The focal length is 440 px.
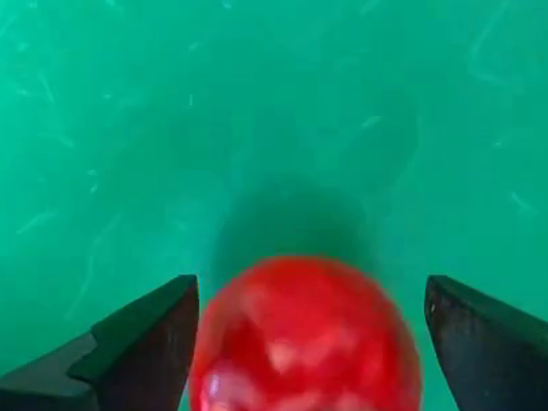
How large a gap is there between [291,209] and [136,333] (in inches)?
3.32

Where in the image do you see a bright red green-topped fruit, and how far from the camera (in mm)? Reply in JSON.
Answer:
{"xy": [302, 360], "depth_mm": 111}

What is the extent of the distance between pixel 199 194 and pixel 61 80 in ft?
0.174

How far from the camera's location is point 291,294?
0.400 ft

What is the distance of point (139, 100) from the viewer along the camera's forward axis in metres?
0.132

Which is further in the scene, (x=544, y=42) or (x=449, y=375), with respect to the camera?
(x=544, y=42)

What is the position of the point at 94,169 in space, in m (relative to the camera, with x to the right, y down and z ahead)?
(-0.057, -0.012, 0.140)

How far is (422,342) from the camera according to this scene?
0.173 meters

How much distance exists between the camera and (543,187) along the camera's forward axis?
0.148 meters

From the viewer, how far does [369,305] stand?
0.123 metres

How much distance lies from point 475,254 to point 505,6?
0.082 metres

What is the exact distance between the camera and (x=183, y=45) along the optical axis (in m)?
0.127

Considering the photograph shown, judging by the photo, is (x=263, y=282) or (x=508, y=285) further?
(x=508, y=285)

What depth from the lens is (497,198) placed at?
14.9 cm

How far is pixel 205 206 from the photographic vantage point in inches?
5.78

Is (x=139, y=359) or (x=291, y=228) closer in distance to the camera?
(x=139, y=359)

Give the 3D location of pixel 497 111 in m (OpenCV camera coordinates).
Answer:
(0.070, -0.030, 0.137)

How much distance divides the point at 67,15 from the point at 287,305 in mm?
101
